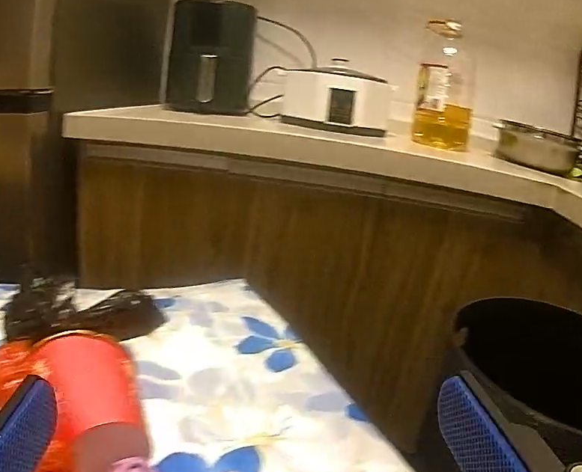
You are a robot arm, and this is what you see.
Can you tell how far the spot at pixel column 209, row 13 is from the camera? Answer in cm. No need to be exact. Tell me briefly. I'd estimate 108cm.
Tell me which of the spot at pixel column 508, row 412 and the spot at pixel column 369, row 211 is more distant from the lens. Tell me briefly. That's the spot at pixel column 369, row 211.
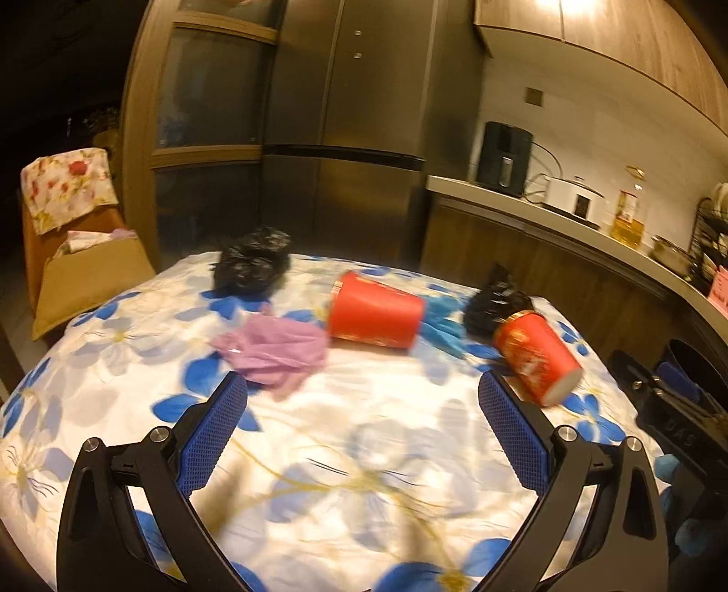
Can you tell how far the spot at pixel column 374, row 487 is from the camera? Answer in cm. No need to be exact. Tell me briefly. I'd estimate 15cm.
Tell me which of the spot at pixel column 524, row 454 and the spot at pixel column 211, row 223 is more distant from the lens. Tell me briefly. That's the spot at pixel column 211, row 223.
